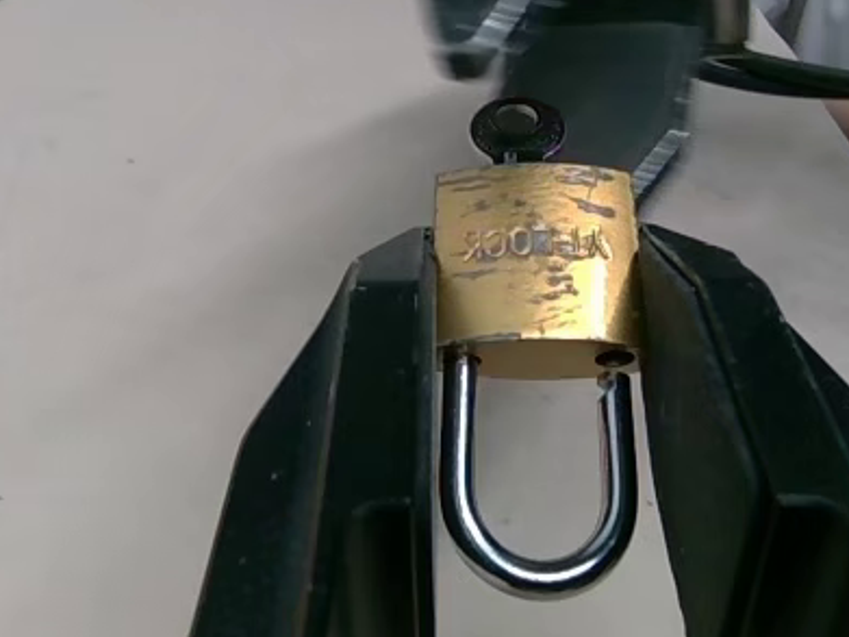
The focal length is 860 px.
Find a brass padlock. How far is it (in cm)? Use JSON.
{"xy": [535, 242], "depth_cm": 9.2}
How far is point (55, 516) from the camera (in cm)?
17.0
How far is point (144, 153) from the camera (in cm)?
28.7
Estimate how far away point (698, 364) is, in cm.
7.2
